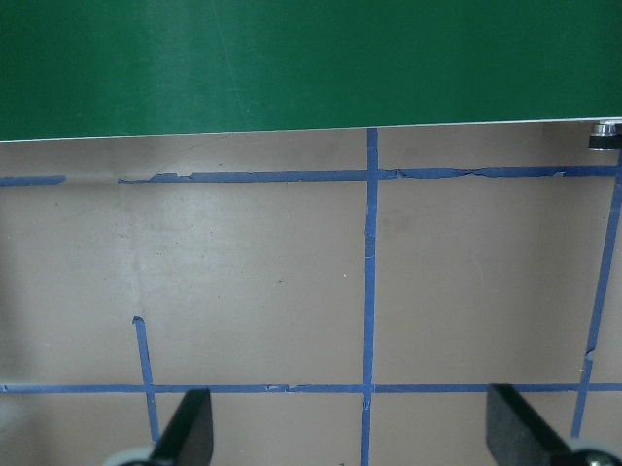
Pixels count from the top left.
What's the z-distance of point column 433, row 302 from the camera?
46.9 cm
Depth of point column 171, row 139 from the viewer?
43.0 cm
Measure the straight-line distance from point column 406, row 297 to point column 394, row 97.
21.4 cm
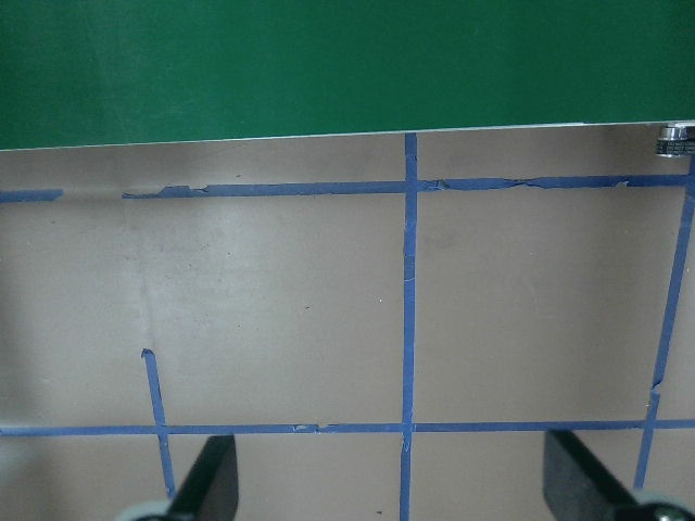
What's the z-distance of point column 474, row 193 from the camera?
42.9 cm
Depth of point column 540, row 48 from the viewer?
33.0 cm
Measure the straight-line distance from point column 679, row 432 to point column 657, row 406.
4.0 cm
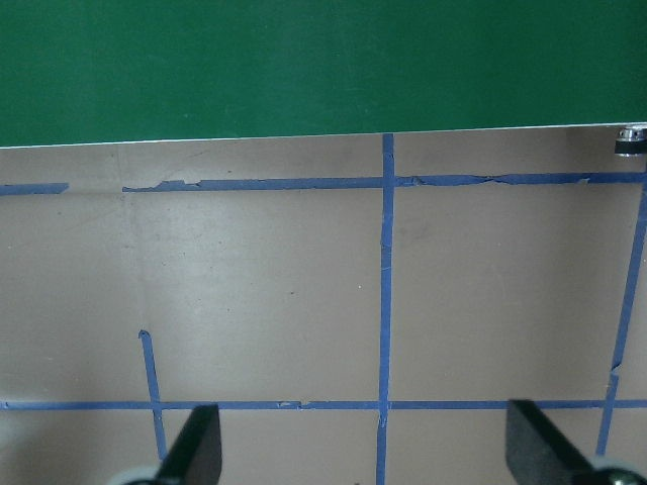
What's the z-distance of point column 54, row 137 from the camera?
35.7 cm
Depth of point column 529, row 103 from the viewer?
34.1 cm
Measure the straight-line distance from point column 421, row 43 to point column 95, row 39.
23.6 cm
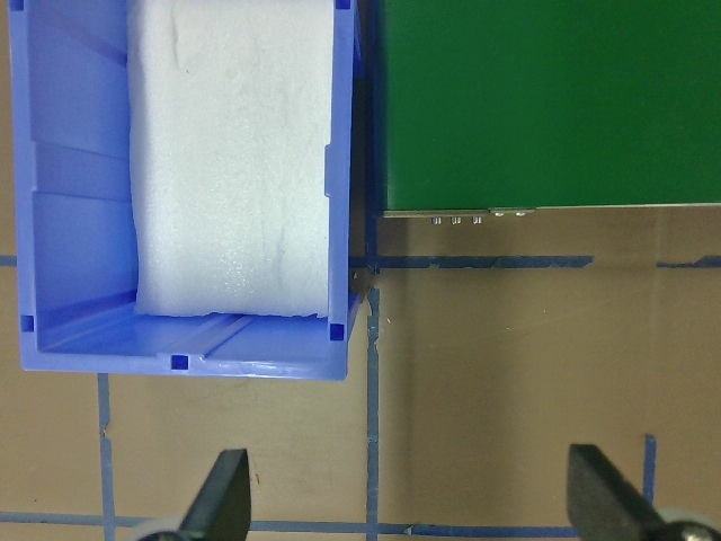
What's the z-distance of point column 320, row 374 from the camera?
31.1 cm
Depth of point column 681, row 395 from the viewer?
44.1 cm
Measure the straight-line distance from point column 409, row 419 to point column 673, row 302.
24.1 cm
